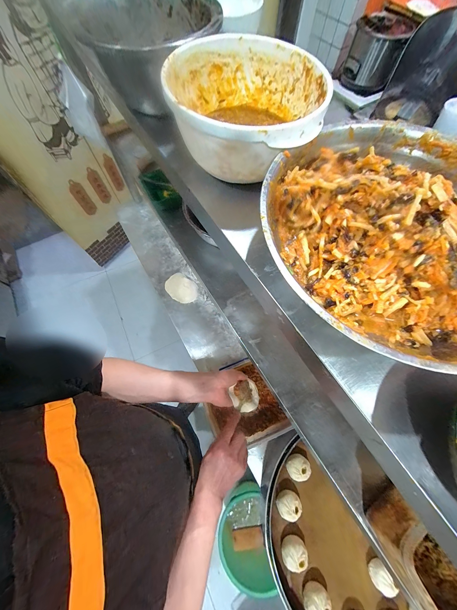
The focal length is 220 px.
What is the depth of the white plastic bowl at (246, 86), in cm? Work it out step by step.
Edge pixels: (162, 91), (333, 91)
True size ≈ 18.8 cm
Apparent size = 333 - 162 = 171 px
Depth = focal length · true size / apparent size = 220 · 18.8 / 171 = 24.2 cm
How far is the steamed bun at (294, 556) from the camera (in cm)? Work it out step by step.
Edge pixels: (294, 534), (294, 573)
True size ≈ 9.0 cm
Apparent size = 573 - 534 = 39 px
Depth = focal length · true size / apparent size = 220 · 9.0 / 39 = 50.8 cm
